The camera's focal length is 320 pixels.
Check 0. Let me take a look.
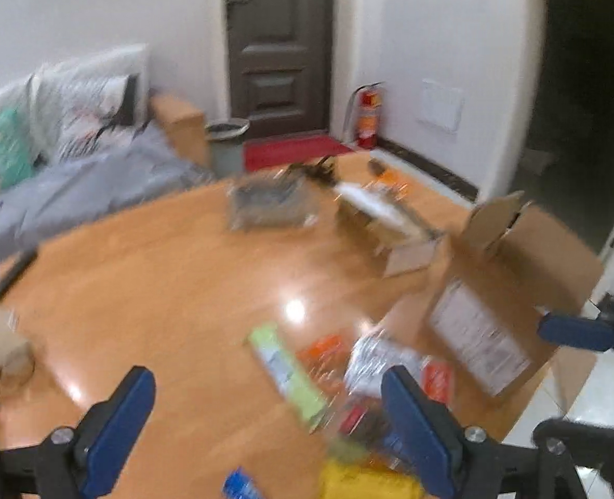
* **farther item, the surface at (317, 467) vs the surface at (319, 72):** surface at (319, 72)
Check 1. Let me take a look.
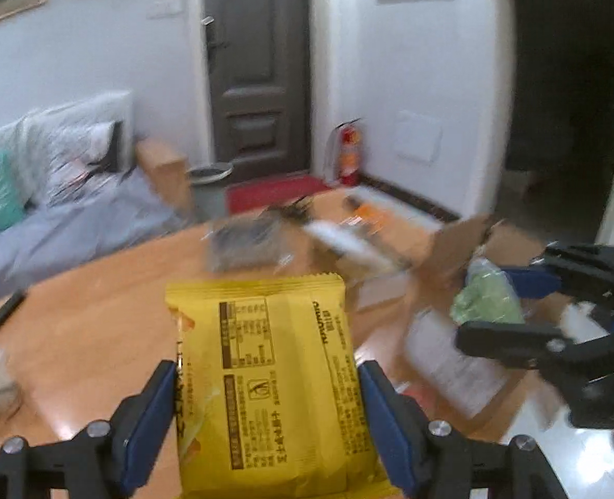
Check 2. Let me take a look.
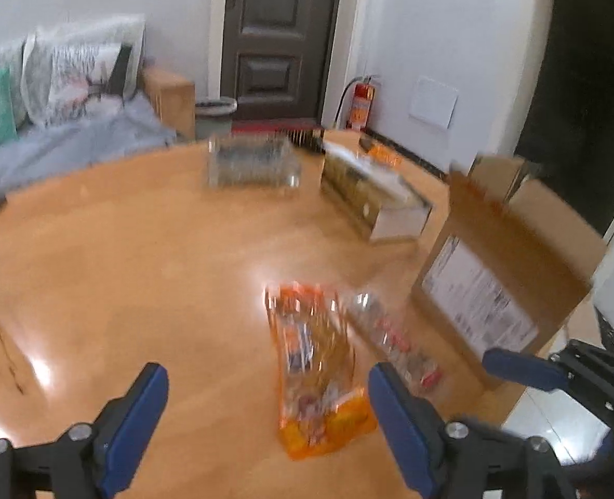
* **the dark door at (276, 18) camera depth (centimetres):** 175.4
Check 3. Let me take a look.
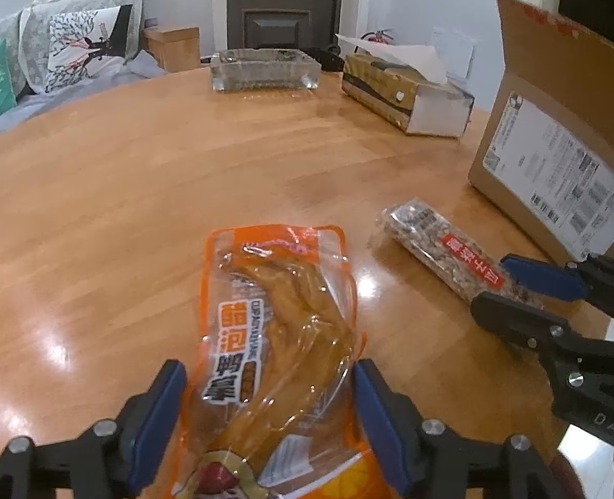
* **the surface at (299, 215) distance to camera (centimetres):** 20.1
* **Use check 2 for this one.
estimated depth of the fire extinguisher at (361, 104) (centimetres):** 207.3
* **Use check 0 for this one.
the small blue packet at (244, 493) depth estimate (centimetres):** 21.3
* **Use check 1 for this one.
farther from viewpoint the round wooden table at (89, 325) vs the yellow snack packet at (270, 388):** round wooden table
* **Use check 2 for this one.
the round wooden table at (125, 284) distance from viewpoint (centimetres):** 30.2
